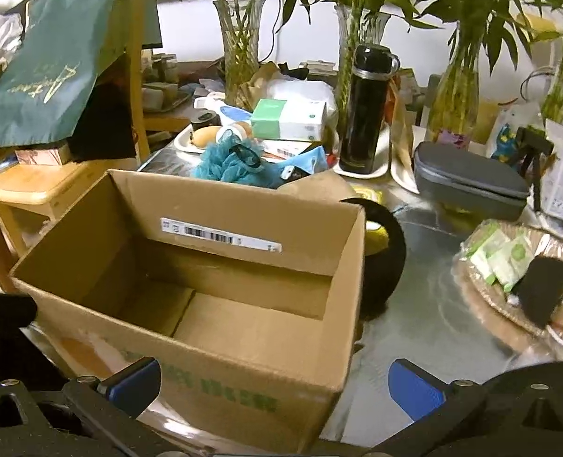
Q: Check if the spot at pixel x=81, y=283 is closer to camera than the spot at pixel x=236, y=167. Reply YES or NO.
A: YES.
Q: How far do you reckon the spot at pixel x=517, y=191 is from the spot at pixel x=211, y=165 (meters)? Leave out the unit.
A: 0.473
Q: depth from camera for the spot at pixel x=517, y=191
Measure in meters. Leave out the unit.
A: 0.471
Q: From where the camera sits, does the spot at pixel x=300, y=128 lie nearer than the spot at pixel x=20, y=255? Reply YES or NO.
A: YES.
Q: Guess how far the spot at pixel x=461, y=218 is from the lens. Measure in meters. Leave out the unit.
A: 0.553
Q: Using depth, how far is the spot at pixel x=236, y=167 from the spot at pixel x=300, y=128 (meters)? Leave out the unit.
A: 0.204
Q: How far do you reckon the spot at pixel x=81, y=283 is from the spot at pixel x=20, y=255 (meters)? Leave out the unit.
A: 0.898
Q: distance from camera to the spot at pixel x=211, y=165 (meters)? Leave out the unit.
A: 0.473
